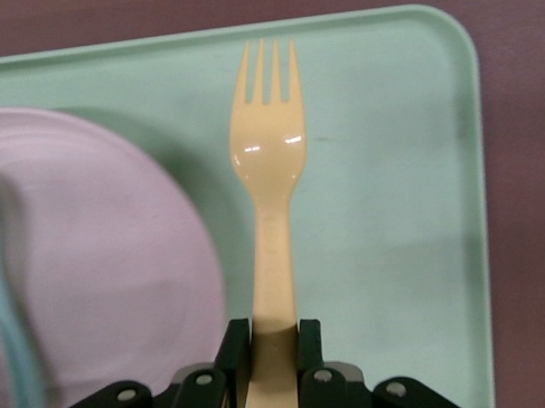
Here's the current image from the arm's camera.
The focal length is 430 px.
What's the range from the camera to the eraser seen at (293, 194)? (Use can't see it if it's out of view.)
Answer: can't see it
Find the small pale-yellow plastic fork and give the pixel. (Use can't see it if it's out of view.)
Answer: (268, 174)
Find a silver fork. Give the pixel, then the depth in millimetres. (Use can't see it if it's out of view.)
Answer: can't see it
